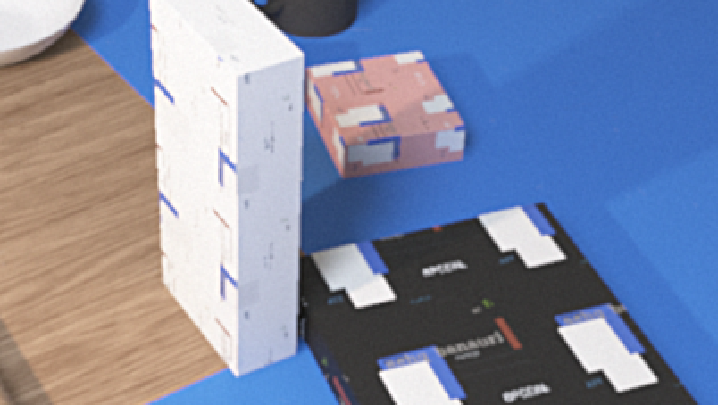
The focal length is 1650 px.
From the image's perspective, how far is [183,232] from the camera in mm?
900

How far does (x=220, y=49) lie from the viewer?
2.591 feet

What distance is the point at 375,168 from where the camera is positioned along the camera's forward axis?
41.02 inches

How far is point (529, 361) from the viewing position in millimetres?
879

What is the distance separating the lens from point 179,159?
87.1 cm

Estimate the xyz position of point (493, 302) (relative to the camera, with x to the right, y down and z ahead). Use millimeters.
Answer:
(74, 55, 914)

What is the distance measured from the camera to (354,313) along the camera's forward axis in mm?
902

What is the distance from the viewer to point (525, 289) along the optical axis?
36.35 inches

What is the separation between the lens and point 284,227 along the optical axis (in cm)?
85.0

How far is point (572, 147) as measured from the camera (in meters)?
1.07
